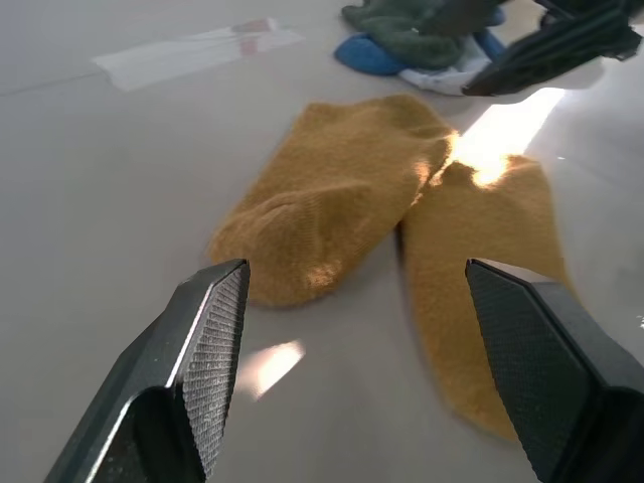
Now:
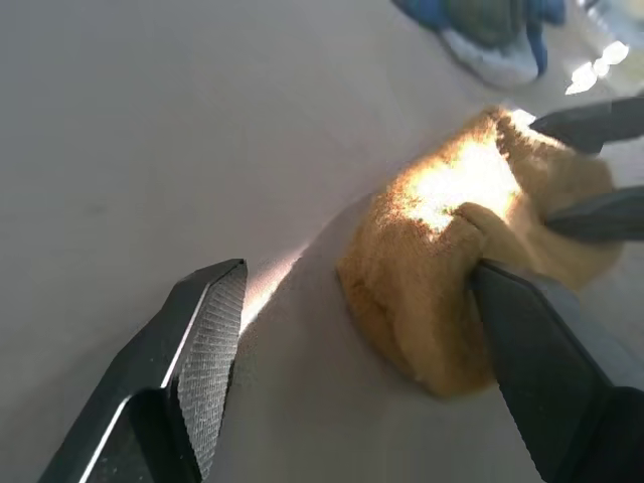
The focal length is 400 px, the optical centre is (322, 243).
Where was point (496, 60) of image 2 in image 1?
[452, 75]
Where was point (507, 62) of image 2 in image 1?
[463, 72]
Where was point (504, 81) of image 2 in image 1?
[465, 88]
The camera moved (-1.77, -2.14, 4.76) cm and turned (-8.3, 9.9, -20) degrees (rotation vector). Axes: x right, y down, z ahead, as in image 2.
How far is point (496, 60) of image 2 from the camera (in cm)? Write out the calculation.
Match in image 1: (452, 75)
Lens distortion: small
Corrected for the turn = (452, 75) rotated by (8.3, -9.9, 20) degrees = (445, 59)
Parallax in x = 445 − 496 = -51 px
Pixels from centre = 445 − 322 = 123 px
Depth = (focal length × move right − pixels from centre × move ahead) / parallax = (400 × (-1.77) − 123 × 4.76) / (-51) = (-708 − 585.48) / (-51) = -1293.48 / (-51) = 25.4 cm
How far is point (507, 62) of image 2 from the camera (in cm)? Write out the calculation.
Match in image 1: (463, 72)
Lens distortion: small
Corrected for the turn = (463, 72) rotated by (8.3, -9.9, 20) degrees = (456, 61)
Parallax in x = 456 − 507 = -51 px
Pixels from centre = 456 − 322 = 134 px
Depth = (focal length × move right − pixels from centre × move ahead) / parallax = (400 × (-1.77) − 134 × 4.76) / (-51) = (-708 − 637.84) / (-51) = -1345.84 / (-51) = 26.4 cm
